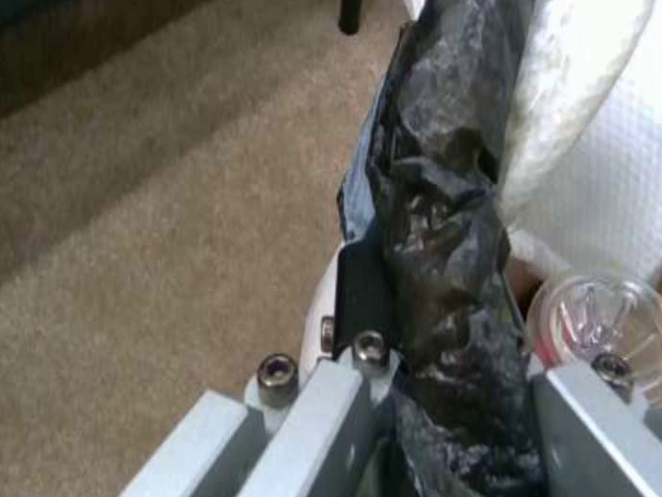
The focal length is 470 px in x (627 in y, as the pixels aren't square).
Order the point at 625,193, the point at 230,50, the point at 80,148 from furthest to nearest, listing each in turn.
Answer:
1. the point at 230,50
2. the point at 80,148
3. the point at 625,193

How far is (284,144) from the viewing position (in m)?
0.495

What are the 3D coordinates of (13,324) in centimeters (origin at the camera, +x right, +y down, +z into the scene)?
(-25.9, 4.7, 40.2)

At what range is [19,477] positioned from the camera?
14.33 inches

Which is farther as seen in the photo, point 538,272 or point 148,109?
point 148,109

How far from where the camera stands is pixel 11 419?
377 mm

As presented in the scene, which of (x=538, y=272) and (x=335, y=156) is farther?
(x=335, y=156)

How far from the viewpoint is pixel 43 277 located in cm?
41.8

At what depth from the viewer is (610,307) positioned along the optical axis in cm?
16.7

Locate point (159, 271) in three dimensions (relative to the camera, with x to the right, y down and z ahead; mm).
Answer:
(-153, 15, 432)

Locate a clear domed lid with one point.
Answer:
(611, 328)

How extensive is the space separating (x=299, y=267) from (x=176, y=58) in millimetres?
229

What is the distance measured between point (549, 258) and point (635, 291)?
3.5 cm

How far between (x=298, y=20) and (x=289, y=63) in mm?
54

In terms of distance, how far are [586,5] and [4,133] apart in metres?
0.520

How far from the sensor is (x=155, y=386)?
15.60 inches

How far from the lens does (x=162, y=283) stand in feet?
1.402

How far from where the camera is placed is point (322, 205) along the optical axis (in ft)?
1.558
